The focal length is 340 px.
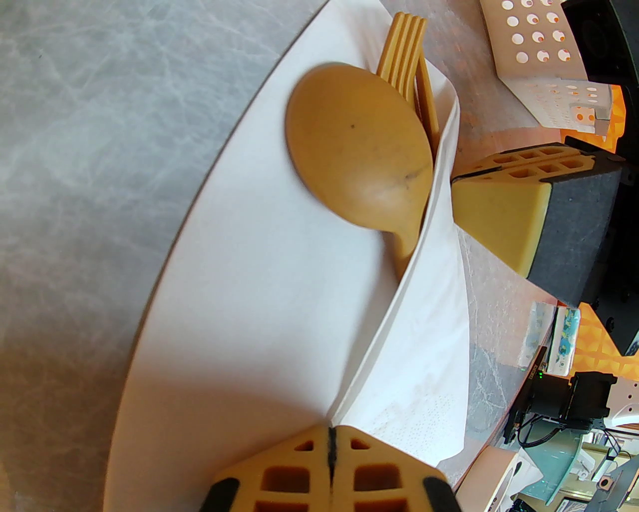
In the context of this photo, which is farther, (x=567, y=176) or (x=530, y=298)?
(x=530, y=298)

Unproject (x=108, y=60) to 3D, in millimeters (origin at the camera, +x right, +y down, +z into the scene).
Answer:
(-38, -37, 41)

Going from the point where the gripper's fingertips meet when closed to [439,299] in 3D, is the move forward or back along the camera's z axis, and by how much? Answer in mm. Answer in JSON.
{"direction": "forward", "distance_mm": 32}

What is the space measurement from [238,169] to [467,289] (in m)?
0.130

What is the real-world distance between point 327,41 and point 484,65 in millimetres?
145

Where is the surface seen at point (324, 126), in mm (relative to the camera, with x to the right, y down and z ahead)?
(1, -30, 68)

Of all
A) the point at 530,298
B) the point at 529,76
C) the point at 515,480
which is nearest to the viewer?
the point at 529,76

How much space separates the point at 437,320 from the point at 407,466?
0.071 meters

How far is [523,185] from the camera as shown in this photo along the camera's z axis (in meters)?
0.091

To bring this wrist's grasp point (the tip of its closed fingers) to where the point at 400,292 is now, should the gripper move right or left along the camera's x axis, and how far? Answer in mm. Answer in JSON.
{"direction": "right", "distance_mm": 29}

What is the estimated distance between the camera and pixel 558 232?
0.091m

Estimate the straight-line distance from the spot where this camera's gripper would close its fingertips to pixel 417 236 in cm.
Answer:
6.3

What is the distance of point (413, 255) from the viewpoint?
3.82 inches

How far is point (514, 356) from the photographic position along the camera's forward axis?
27.7cm

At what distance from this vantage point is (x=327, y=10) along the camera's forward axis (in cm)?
7.3

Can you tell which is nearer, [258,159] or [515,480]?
[258,159]

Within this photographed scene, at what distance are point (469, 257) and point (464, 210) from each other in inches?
1.73

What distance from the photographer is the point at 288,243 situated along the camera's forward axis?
0.075 metres

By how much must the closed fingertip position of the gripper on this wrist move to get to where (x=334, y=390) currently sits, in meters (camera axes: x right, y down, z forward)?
(0.009, -0.009, 0.002)

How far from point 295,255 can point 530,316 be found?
33.7cm

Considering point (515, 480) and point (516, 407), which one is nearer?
point (516, 407)

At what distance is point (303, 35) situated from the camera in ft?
0.228

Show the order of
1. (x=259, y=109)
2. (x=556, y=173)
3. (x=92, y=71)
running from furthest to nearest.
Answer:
(x=556, y=173)
(x=259, y=109)
(x=92, y=71)

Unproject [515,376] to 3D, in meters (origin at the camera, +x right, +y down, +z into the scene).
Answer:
(0.214, 0.122, 0.306)

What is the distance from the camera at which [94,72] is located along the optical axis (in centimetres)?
4.0

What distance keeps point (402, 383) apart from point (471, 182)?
7.7cm

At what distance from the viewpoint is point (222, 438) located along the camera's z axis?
0.069 meters
